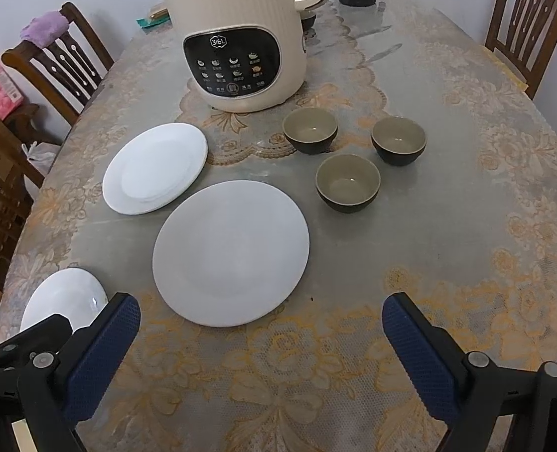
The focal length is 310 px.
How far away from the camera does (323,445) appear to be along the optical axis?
18.7 cm

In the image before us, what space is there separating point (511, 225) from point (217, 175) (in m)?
0.329

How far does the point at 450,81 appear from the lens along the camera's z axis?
0.373 metres

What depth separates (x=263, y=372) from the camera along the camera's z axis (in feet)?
0.737

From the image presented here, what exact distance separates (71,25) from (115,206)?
1.060m

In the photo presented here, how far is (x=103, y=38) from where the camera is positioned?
1.062 metres

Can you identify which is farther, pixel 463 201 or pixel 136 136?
pixel 136 136

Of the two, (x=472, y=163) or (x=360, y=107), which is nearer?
(x=472, y=163)

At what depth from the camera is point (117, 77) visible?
1.837ft

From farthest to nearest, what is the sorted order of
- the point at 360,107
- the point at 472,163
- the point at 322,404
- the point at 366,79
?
the point at 366,79 > the point at 360,107 > the point at 472,163 > the point at 322,404

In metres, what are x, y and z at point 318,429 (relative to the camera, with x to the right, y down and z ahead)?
(0.032, 0.156, 0.194)

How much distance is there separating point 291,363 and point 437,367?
0.566 feet

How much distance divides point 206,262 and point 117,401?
0.165m

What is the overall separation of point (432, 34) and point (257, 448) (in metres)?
0.688

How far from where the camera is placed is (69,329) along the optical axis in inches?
5.35

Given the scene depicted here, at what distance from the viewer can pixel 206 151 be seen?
34.4 cm

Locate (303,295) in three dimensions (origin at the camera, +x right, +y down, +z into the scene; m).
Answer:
(0.022, 0.059, 0.254)

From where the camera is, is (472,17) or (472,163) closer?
(472,163)

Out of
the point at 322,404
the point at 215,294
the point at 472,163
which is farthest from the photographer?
the point at 472,163

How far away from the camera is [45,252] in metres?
0.326

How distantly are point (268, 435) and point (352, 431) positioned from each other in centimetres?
6.4

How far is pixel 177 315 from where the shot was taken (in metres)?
0.261

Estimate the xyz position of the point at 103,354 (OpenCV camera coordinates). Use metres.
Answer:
(-0.053, 0.041, 0.077)
